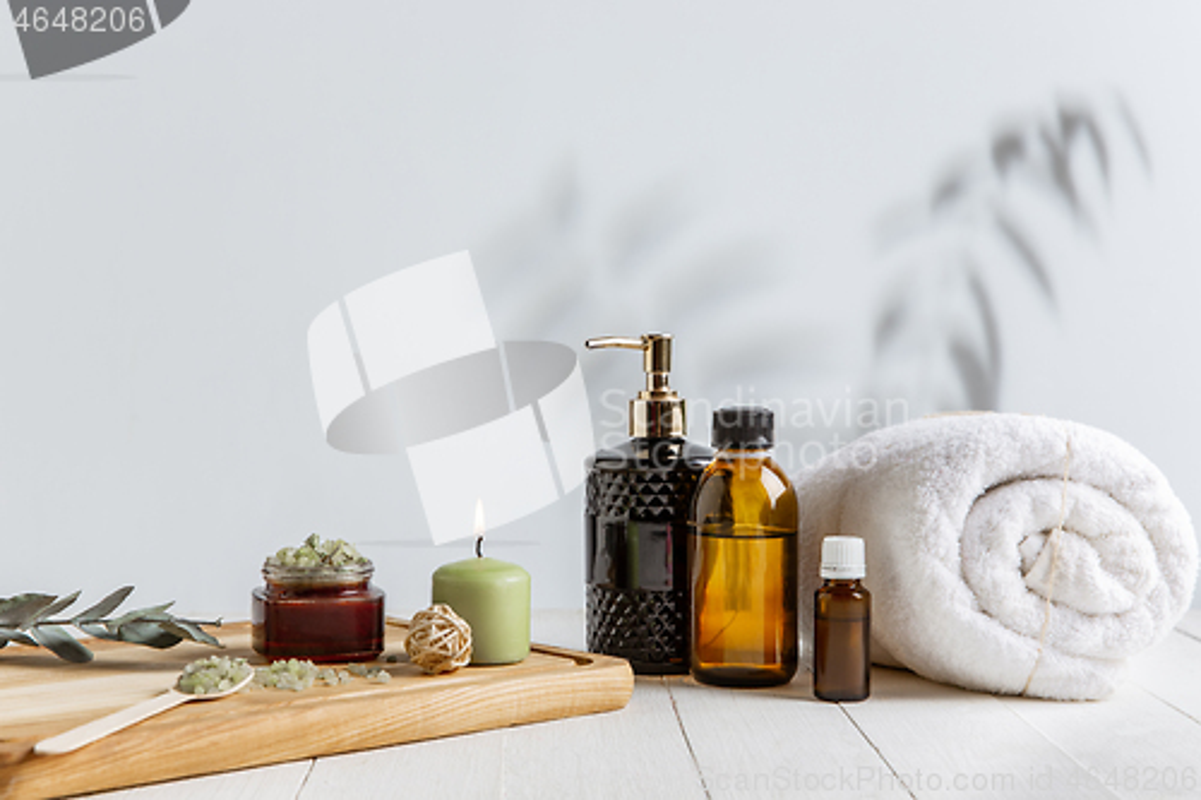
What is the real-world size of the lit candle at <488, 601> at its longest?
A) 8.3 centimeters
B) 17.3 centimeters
A
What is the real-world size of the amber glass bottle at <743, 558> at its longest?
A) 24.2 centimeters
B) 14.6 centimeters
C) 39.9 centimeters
B
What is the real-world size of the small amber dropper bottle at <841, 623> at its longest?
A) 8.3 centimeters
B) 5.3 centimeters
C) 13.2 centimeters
A
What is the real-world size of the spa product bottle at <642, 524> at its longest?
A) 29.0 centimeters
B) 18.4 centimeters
B
